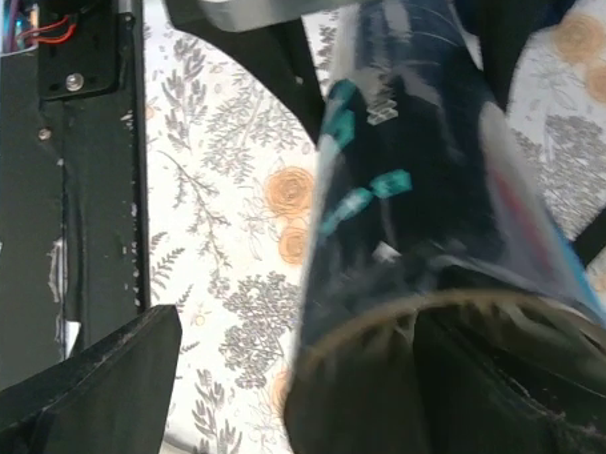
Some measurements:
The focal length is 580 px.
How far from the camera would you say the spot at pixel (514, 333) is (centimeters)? 11.2 centimeters
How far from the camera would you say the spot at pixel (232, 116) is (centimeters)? 45.6 centimeters
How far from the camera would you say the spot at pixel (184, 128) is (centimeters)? 46.0 centimeters
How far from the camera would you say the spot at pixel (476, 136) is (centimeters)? 14.1 centimeters
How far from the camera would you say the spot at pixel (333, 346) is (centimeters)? 10.4 centimeters
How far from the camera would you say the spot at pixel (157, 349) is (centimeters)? 12.9 centimeters
